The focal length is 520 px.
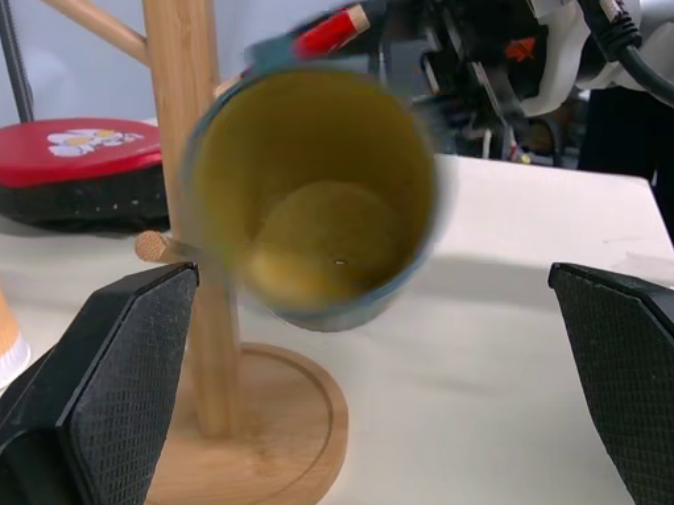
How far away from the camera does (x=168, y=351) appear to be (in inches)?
3.33

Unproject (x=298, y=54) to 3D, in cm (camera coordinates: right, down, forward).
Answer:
(-1.3, -6.9, 18.1)

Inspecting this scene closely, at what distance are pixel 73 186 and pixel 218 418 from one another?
29.5 centimetres

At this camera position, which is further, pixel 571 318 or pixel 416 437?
pixel 416 437

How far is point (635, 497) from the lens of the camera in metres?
0.074

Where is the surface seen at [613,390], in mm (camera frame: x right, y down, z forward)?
(42, 21, 79)

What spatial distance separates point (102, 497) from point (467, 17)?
0.728 ft

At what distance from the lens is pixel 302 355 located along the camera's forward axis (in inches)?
13.03

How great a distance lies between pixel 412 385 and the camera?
12.14 inches

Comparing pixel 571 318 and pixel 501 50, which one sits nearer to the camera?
pixel 571 318

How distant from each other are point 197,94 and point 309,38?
0.144 ft

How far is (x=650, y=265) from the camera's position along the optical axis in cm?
45.7

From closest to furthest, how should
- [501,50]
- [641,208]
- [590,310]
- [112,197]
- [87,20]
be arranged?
[590,310] < [87,20] < [501,50] < [112,197] < [641,208]

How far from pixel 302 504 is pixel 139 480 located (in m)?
0.181

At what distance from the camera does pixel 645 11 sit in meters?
0.212

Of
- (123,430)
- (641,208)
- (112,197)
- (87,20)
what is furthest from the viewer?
(641,208)

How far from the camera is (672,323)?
70mm

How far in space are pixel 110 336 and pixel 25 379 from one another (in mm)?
11

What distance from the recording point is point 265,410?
272 millimetres

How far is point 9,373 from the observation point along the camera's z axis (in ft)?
0.991

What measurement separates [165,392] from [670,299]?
0.254 feet

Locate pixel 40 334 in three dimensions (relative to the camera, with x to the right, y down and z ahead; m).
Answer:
(-0.195, 0.054, 0.339)

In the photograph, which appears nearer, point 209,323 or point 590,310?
point 590,310
